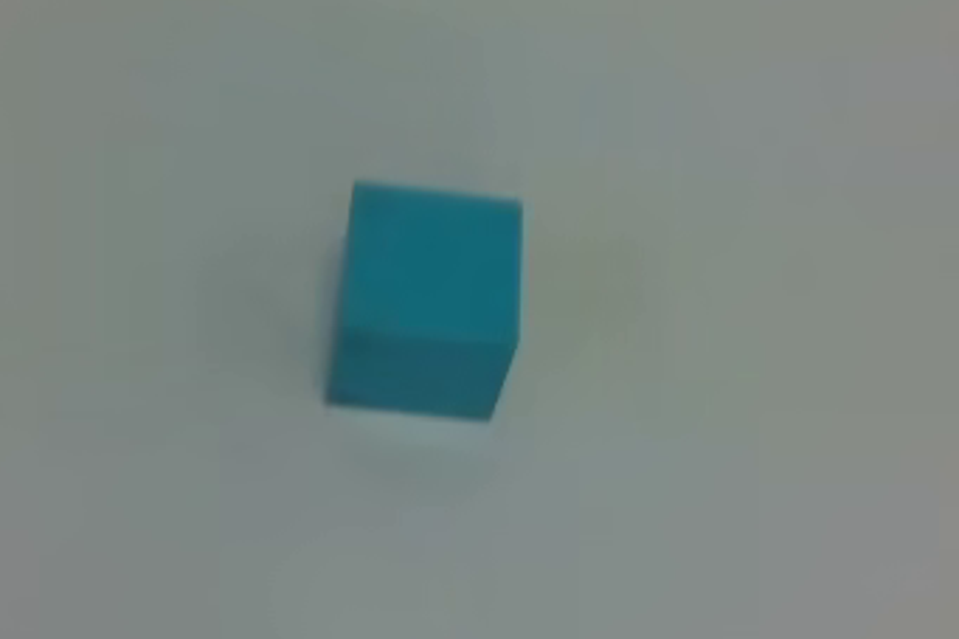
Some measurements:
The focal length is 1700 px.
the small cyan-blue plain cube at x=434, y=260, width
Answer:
3.7 cm
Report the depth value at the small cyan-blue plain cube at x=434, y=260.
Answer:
35.0 cm
